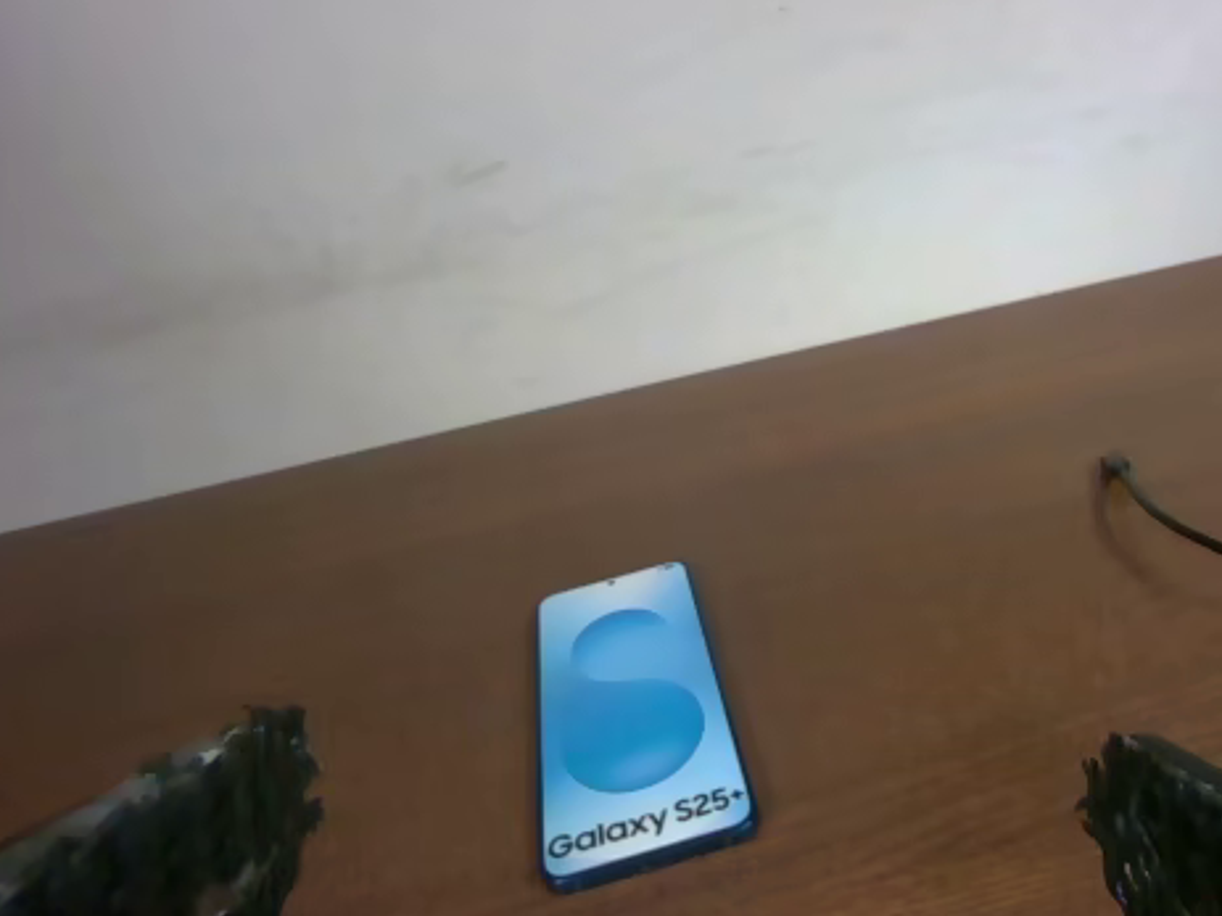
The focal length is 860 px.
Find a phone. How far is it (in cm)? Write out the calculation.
Location: (647, 801)
Opposite edges: (542, 749), (722, 696)
Span in pixels = √((722 - 542)² + (749 - 696)²) = 188 px
Real span ≈ 7.2 cm
Depth = focal length × real span / span in pixels = 860 × 7.2 / 188 = 32.9 cm
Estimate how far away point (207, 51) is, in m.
0.491
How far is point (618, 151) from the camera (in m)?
0.551
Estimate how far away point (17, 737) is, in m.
0.409
